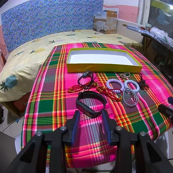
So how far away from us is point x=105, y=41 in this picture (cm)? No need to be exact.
84
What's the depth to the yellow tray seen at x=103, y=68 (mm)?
253
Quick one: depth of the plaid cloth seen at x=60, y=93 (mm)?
198
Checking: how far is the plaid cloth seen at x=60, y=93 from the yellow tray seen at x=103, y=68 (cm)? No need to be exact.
15
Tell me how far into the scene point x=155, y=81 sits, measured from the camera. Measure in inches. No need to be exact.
10
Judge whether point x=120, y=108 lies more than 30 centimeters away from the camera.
No.
